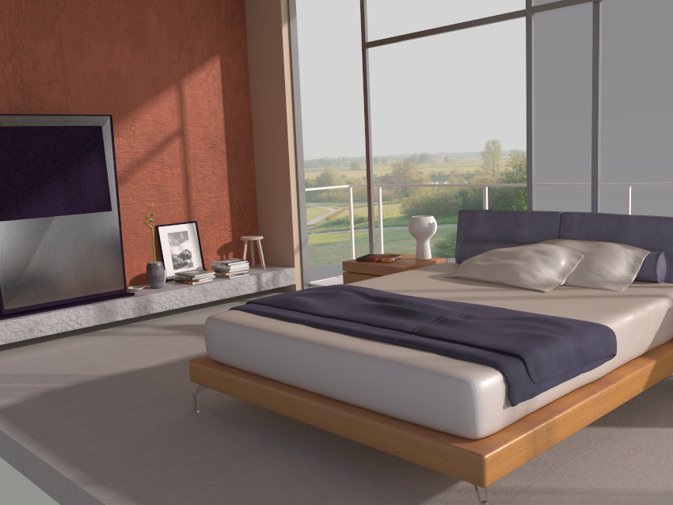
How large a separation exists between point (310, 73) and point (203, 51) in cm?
1705

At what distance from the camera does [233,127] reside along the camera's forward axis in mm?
7403

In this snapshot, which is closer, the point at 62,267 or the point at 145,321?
the point at 62,267

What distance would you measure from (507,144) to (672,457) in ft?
73.2

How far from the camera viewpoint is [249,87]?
7512 mm

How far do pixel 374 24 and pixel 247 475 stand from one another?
22.3 meters

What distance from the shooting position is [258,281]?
277 inches

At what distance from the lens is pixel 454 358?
2862 millimetres

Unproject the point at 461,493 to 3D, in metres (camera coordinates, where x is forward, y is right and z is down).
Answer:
(2.91, 0.52, 1.00)

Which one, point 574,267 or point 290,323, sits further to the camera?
point 574,267

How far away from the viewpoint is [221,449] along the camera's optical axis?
3448 mm

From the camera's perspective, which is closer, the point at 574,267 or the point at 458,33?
the point at 574,267

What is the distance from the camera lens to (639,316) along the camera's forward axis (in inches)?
140

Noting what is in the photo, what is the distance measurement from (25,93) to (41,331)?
2.03 m

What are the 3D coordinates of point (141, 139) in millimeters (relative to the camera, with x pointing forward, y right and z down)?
(6666, -1862, -1076)

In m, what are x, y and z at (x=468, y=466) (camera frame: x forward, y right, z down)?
(2.59, 0.49, 0.79)

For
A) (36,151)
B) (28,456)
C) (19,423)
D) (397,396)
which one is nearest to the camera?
(397,396)

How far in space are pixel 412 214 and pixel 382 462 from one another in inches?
851

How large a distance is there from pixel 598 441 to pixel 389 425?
1.17m

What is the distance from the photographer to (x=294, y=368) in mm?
3314

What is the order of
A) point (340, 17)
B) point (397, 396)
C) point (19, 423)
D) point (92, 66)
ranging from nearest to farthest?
point (397, 396)
point (19, 423)
point (92, 66)
point (340, 17)

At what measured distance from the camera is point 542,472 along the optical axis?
306 cm

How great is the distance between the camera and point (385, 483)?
3.02 meters
